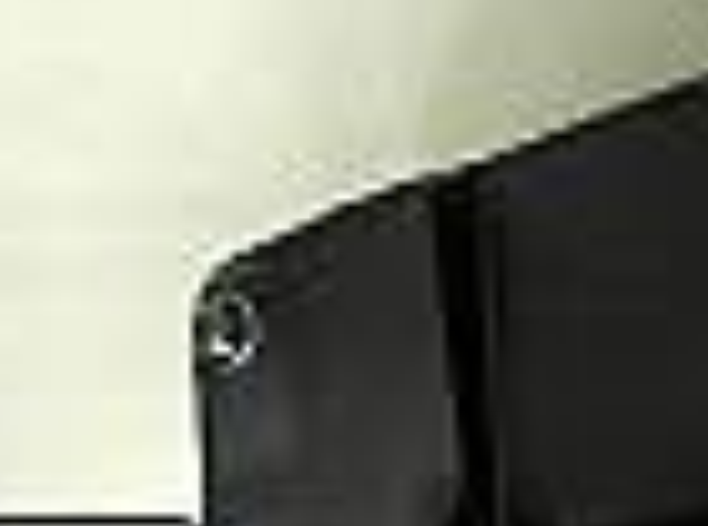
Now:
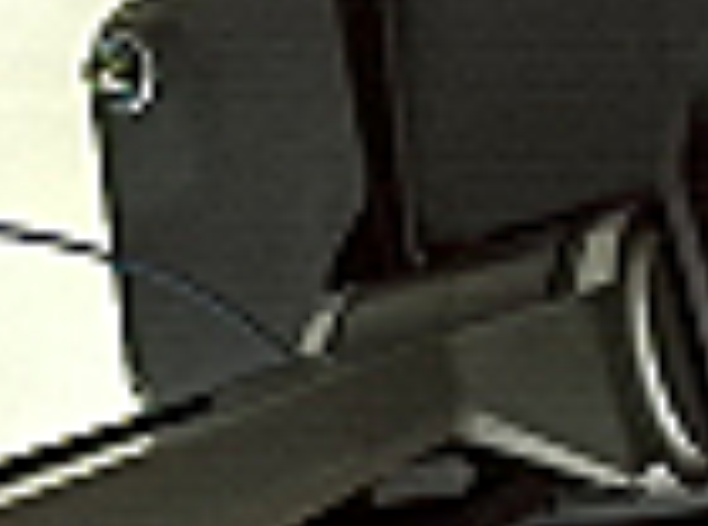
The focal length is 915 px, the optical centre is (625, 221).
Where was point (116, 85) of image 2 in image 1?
[218, 348]
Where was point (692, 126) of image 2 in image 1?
out of view
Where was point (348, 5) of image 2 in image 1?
[453, 283]
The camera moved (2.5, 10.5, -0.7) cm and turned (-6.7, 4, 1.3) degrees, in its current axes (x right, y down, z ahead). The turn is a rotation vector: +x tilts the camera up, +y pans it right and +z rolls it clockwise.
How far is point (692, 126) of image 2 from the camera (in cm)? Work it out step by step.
Match in image 1: out of view, so can't triangulate
Depth ≈ 42.9 cm
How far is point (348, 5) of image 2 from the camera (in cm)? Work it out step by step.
Match in image 1: (453, 283)
Lens distortion: small
With the camera's turn undone = (453, 283) rotated by (6.7, -4, -1.3) degrees = (386, 181)
Disparity in y = 181 - 5 = 176 px
Pixels from centre = 181 - 221 = -40 px
Depth = (focal length * move down - pixels from centre * move ahead) / disparity = (915 * 10.5 - (-40) * (-0.7)) / 176 = (9607.5 - 28) / 176 = 9579.5 / 176 = 54.4 cm
